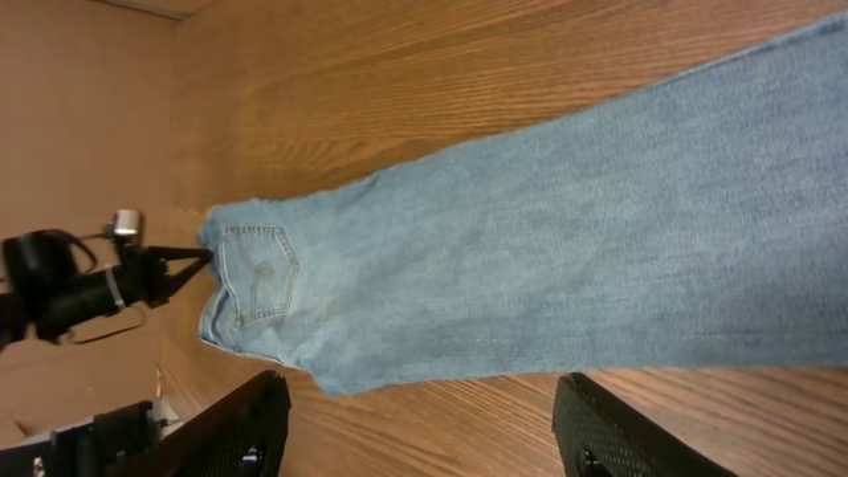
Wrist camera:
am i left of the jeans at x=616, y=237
Yes.
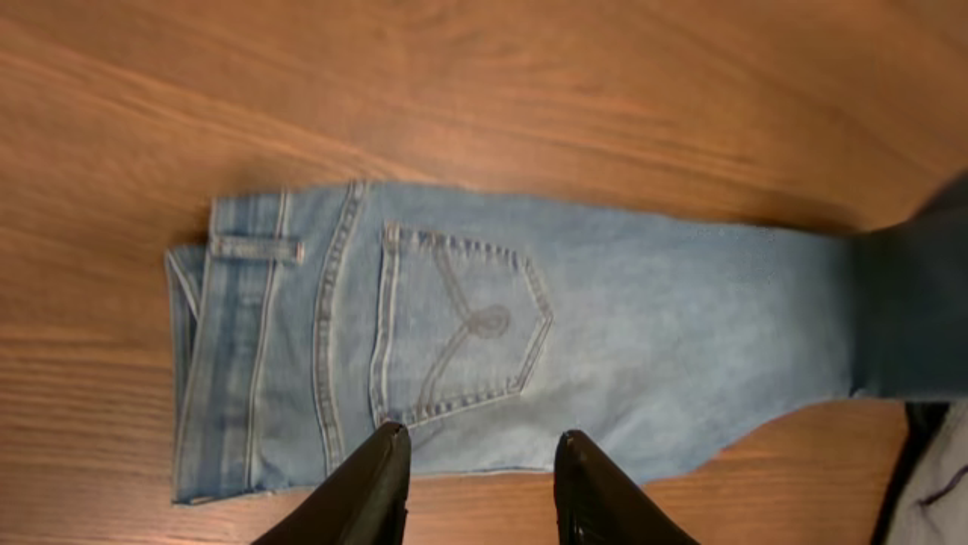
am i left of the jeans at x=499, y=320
Yes.
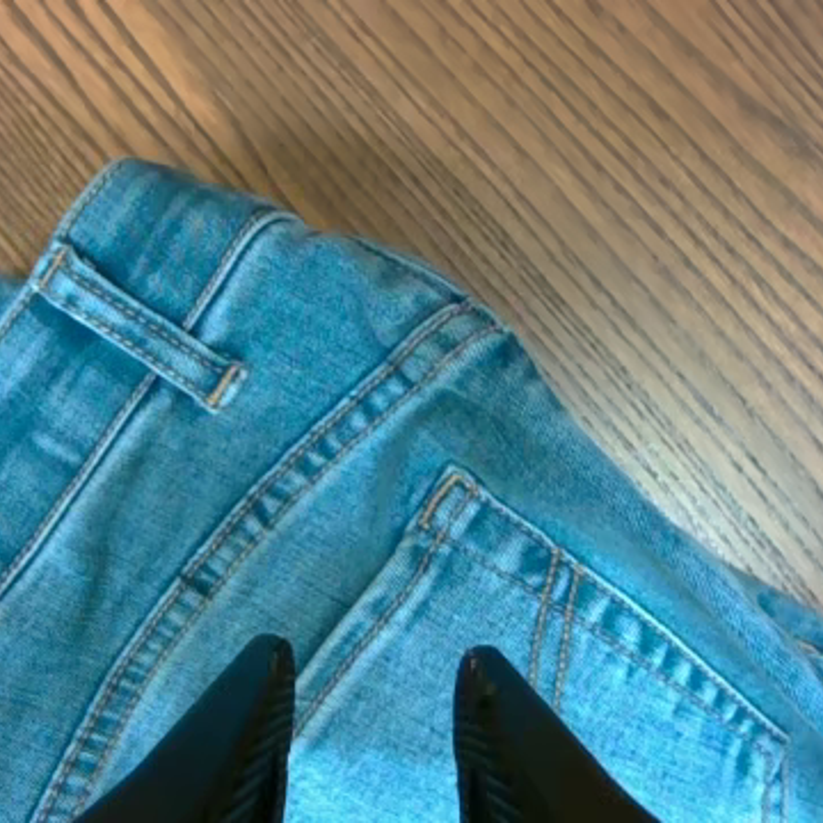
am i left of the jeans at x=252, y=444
No.
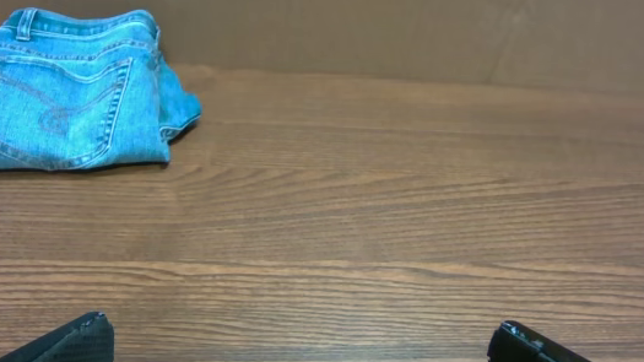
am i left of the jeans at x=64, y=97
No.
